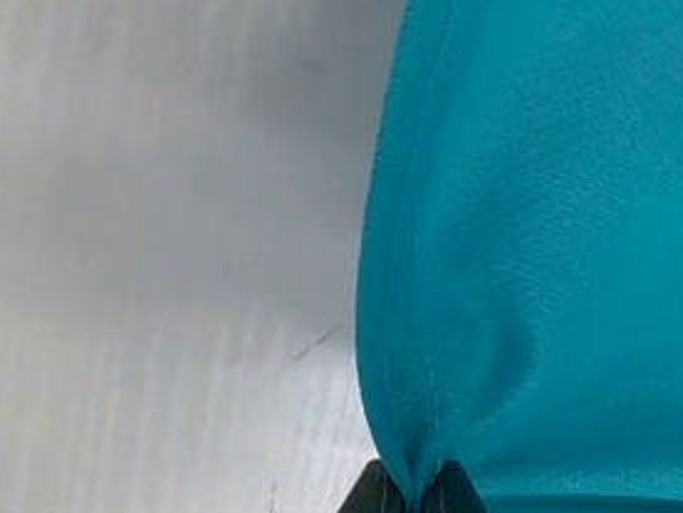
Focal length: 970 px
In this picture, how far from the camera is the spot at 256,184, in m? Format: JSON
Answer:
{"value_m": 0.180}
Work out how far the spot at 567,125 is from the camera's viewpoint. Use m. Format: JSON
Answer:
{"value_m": 0.143}
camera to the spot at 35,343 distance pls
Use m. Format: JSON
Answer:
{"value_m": 0.188}
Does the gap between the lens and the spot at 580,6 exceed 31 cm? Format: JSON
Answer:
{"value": false}
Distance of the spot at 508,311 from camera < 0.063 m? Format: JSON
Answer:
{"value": false}
